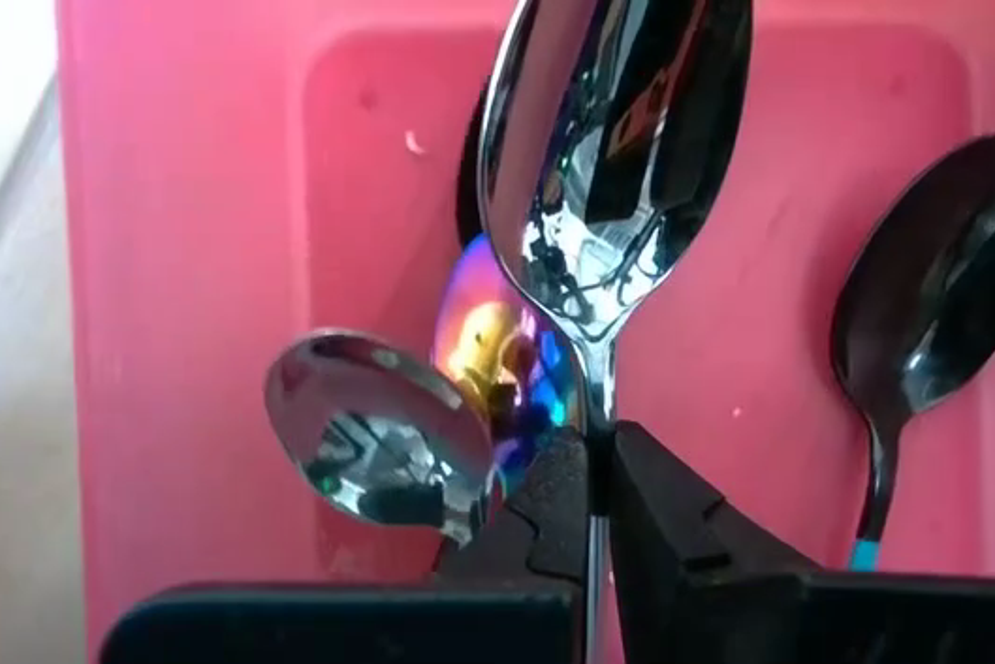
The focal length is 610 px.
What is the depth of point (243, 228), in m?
0.14
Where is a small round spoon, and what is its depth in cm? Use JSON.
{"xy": [379, 437], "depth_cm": 11.4}
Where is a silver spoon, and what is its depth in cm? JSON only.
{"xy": [617, 172], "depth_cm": 10.5}
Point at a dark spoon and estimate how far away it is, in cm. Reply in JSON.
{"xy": [941, 283], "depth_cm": 12.7}
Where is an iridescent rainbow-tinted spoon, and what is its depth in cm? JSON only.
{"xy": [493, 358], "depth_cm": 12.6}
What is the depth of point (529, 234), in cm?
10.7
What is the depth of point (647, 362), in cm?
14.9
